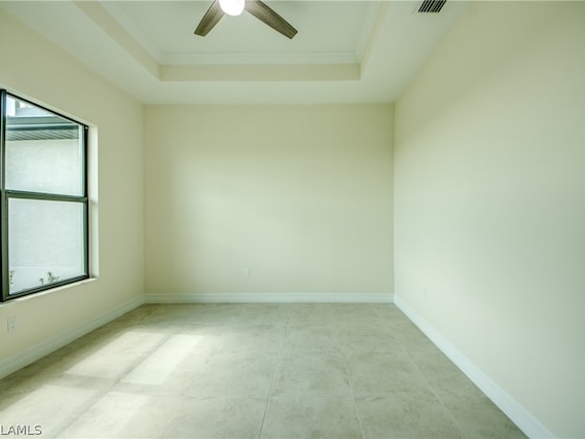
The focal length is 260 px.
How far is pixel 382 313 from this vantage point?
3.32 m

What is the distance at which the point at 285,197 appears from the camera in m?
3.74

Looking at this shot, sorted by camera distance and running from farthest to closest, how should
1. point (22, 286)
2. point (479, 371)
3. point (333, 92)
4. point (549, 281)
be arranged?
point (333, 92) → point (22, 286) → point (479, 371) → point (549, 281)

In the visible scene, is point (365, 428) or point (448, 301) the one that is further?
point (448, 301)

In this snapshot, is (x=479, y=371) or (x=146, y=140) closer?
(x=479, y=371)

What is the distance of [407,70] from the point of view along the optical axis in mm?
2818

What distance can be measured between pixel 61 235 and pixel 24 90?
4.32 feet

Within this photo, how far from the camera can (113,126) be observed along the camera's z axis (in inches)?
126

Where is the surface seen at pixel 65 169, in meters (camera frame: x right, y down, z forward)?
(-2.32, -0.52, 2.73)

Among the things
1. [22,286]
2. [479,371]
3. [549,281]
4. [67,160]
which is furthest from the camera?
[67,160]

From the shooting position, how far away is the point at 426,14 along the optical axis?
2.02 m

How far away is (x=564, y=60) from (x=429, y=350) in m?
2.29

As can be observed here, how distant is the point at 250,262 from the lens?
12.3 feet

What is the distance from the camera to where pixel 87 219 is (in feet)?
9.68

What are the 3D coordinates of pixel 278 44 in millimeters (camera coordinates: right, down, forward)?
(-150, -1885, 2824)

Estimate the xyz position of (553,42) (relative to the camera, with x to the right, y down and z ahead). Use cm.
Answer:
(133, -90, 131)

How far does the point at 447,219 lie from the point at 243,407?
2178 mm

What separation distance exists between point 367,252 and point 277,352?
1.95m

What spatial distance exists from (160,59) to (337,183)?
8.63 feet

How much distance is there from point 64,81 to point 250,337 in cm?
306

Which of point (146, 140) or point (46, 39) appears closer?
point (46, 39)

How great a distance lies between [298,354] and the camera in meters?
2.35

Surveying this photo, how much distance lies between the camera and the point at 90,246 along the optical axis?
9.72 feet
